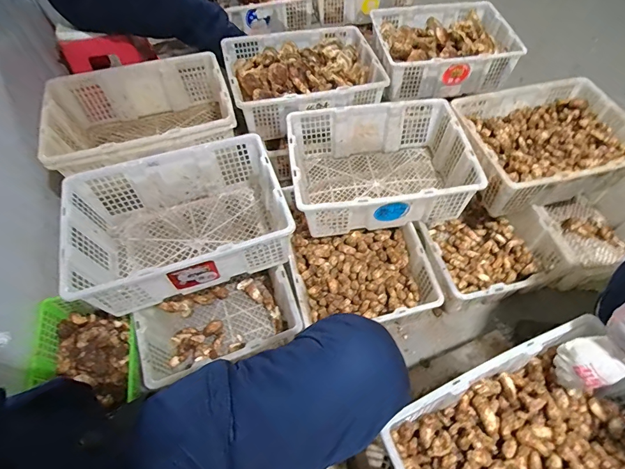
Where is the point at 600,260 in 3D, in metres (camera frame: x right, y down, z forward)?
(0.961, 0.086, 1.132)

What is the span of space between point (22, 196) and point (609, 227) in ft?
5.813

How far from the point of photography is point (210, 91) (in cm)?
135.6

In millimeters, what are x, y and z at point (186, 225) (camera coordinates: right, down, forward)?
(-357, -27, 1099)

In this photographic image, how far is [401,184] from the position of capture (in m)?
1.105

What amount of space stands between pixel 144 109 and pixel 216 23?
41.8cm

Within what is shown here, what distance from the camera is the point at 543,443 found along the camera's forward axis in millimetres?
622

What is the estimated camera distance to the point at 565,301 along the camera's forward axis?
1.052 m

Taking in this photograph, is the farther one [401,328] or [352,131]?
[352,131]

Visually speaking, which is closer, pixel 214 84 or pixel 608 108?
pixel 608 108

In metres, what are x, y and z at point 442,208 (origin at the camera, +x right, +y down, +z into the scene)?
(0.359, -0.071, 0.975)

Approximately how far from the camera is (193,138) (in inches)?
41.59

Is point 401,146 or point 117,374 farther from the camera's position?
point 401,146

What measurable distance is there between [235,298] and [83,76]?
0.826m

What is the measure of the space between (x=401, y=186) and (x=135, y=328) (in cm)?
80.2

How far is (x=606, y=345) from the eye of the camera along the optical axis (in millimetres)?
586

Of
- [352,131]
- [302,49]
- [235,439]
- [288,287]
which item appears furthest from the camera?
[302,49]

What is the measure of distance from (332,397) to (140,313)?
626mm

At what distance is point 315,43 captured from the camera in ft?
4.436

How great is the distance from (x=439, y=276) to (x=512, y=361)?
0.399m

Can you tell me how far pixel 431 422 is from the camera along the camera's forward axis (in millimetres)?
666

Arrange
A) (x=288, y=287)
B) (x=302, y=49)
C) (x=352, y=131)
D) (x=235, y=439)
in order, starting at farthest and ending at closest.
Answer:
(x=302, y=49) > (x=352, y=131) > (x=288, y=287) > (x=235, y=439)

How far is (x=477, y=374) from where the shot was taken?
2.076 ft
